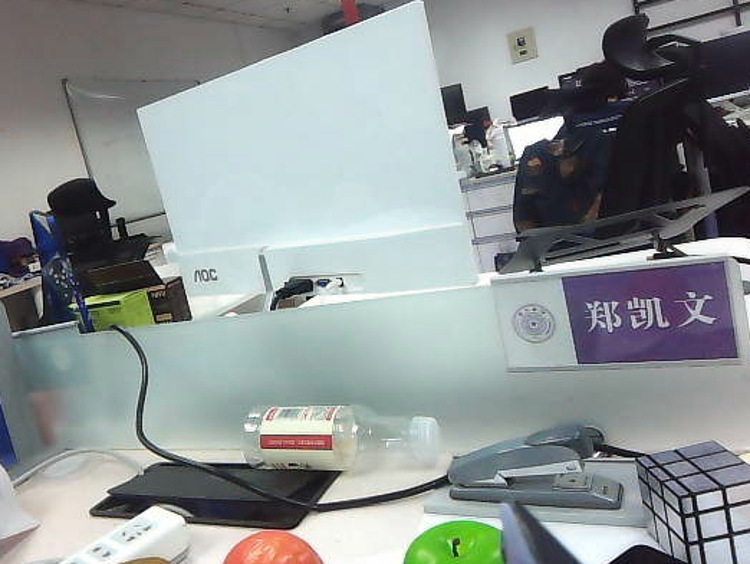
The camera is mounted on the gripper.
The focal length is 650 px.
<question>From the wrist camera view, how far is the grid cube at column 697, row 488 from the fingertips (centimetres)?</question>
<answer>41.7</answer>
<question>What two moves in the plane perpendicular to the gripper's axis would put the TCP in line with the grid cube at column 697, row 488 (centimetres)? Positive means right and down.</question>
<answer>24.9, 25.7</answer>
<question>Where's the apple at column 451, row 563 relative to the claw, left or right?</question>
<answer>right</answer>
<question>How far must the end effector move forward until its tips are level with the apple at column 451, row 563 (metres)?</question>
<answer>0.167</answer>
